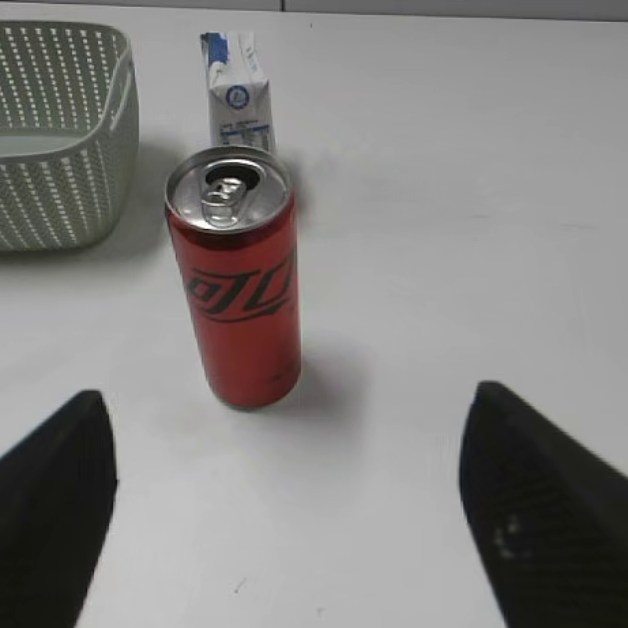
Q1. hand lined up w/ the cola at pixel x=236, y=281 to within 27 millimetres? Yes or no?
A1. No.

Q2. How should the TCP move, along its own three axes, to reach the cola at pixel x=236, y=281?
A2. 20 millimetres to the left; 34 millimetres down; 157 millimetres forward.

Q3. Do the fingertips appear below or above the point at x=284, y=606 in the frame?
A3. Above.

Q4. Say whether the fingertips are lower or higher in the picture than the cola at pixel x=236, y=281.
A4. Lower.

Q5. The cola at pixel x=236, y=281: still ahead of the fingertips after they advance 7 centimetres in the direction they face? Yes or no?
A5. Yes.

